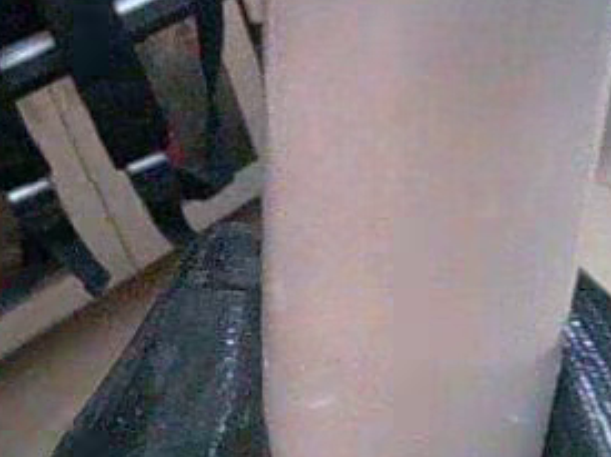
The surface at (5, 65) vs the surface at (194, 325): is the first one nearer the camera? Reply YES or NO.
NO
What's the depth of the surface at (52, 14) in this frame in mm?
515
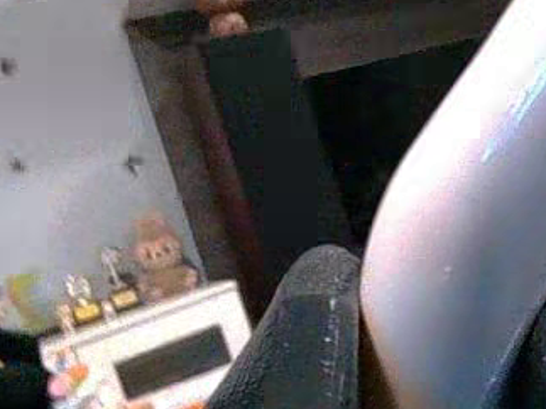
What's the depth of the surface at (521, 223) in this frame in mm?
65
